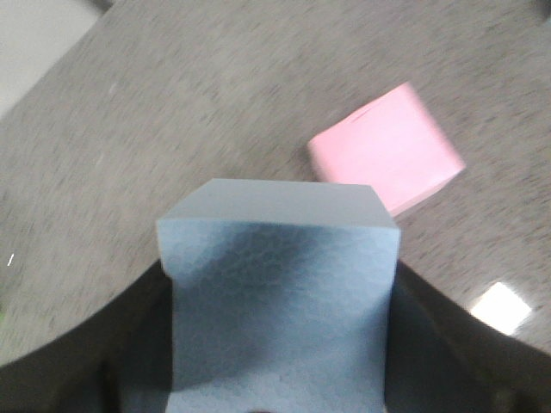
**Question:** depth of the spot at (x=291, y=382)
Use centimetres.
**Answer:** Roughly 10.4 centimetres.

